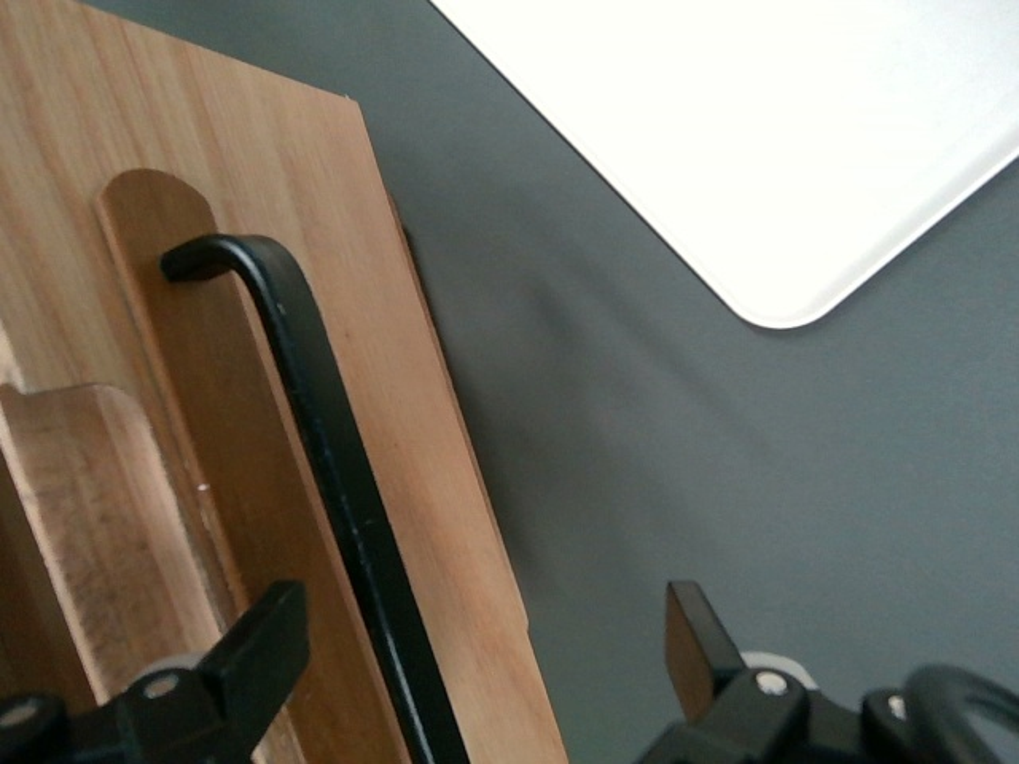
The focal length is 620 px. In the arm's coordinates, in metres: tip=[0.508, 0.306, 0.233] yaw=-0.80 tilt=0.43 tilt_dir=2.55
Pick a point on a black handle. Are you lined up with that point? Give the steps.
Black handle: at (327, 462)
Spot straight below the gripper: (668, 385)
Error right in the image: about -0.034 m
Error up in the image: about 0.035 m, ignoring height (the point only appears below the landing spot because of the viewpoint)
Image right, in the arm's axes = (cos(yaw), sin(yaw)) = (cos(-0.80), sin(-0.80)) = (0.697, -0.717)
Image up, in the arm's axes = (-sin(yaw), cos(yaw)) = (0.717, 0.697)
Move = error right * image right + error up * image up = -0.034 * (0.697, -0.717) + 0.035 * (0.717, 0.697) = (0.001, 0.049) m
Target = tip + move = (0.508, 0.306) + (0.001, 0.049) = (0.509, 0.355) m
Length of the move = sqrt(0.001^2 + 0.049^2) = 0.049 m
Lined up (within 0.02 m)? 0.049 >= 0.02, so no
